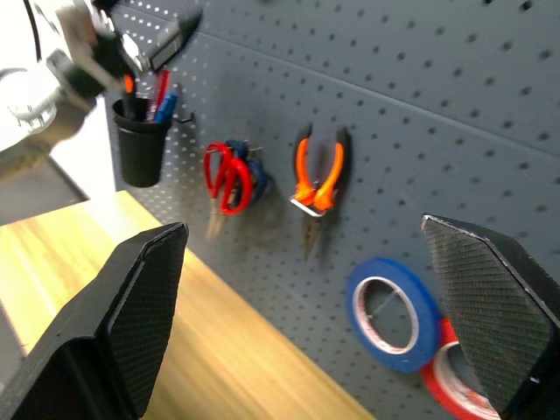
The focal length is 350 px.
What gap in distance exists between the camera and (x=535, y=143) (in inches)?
9.69

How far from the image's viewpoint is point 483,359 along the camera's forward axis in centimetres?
7.7

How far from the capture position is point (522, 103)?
0.244m

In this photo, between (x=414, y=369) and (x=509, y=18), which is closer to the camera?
(x=509, y=18)

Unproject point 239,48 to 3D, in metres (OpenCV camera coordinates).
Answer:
(-0.046, -0.189, 0.414)

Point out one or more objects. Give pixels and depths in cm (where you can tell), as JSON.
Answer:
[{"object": "orange-and-black screwdriver", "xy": [128, 85]}, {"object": "black cup", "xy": [139, 156], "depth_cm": 49.1}]

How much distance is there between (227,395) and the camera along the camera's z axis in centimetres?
45.9

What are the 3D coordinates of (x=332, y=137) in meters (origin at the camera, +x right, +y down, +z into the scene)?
(0.057, -0.071, 0.362)

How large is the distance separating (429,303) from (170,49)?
1.163ft

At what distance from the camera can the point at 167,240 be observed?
0.084 meters

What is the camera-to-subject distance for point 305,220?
0.390 m

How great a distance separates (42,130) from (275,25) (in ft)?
0.839

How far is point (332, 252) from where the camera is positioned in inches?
16.30

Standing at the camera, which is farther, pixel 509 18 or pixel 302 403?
pixel 302 403

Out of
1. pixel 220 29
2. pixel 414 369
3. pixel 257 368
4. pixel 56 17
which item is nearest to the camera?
pixel 56 17

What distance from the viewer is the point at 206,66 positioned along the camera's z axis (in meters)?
0.465

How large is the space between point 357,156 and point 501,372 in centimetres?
29.2

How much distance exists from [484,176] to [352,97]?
0.446 ft
